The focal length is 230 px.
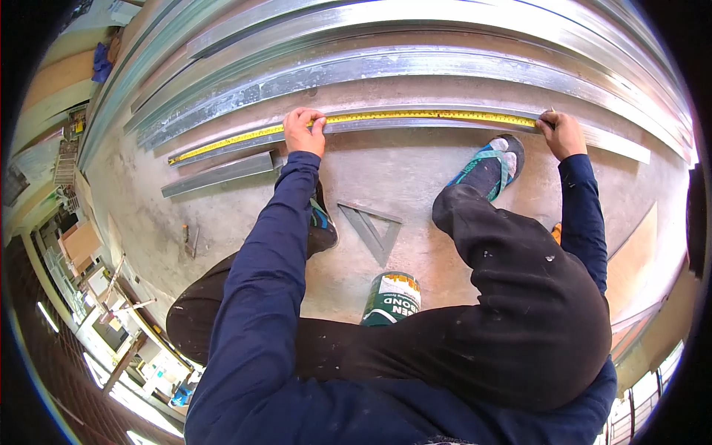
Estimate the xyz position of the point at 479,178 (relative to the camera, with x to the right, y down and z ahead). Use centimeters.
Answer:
(27.1, -9.1, 43.7)

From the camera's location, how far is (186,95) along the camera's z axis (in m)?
0.465

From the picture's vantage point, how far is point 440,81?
408 millimetres

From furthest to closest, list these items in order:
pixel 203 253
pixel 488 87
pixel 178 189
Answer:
pixel 203 253 > pixel 178 189 > pixel 488 87

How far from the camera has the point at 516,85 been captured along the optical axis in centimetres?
35.0

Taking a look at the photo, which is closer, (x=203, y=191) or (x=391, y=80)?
(x=391, y=80)

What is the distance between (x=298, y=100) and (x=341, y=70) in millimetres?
142

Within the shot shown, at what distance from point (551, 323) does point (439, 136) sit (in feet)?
1.417

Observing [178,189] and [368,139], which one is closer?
[368,139]

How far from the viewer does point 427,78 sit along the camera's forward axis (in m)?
0.412

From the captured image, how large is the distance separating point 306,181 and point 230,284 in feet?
0.737

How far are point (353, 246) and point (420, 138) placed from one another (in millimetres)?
358

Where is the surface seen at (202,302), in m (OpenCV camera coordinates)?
(-0.297, 0.158, 0.353)

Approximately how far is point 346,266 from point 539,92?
29.08 inches

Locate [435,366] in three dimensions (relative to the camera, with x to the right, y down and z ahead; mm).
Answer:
(98, 177, 225)

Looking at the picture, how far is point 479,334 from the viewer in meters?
0.201

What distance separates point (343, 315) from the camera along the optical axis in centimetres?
83.7

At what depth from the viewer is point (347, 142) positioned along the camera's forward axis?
51.8cm

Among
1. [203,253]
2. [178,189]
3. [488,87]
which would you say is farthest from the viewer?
[203,253]

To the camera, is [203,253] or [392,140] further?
[203,253]

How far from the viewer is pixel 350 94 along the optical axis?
1.531 ft

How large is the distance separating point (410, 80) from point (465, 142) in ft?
0.606

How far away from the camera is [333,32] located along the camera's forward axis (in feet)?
1.136
